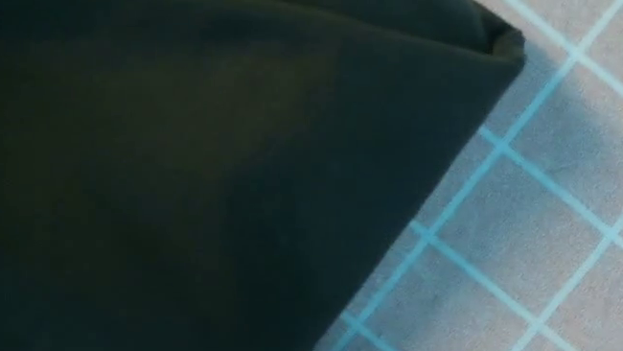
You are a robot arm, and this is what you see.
<question>At what distance from the camera does pixel [173, 275] appear?</question>
<answer>The depth is 11.0 inches.</answer>
<question>Is the gap between the camera and pixel [170, 8] smaller than 20 inches? Write 1 for yes and 0 for no.</question>
<answer>1</answer>
<question>What's the depth of pixel [316, 140] in this frame?</question>
<answer>Around 10.7 inches.</answer>
<question>Pixel [192, 297] is how far from the camera?</question>
<answer>11.0 inches.</answer>
<question>How much distance lies between pixel [432, 69] and pixel [192, 297], point to point?</question>
<answer>Estimated: 4.1 inches.</answer>
<question>Give me the depth of pixel [604, 37].</question>
<answer>Roughly 11.4 inches.</answer>
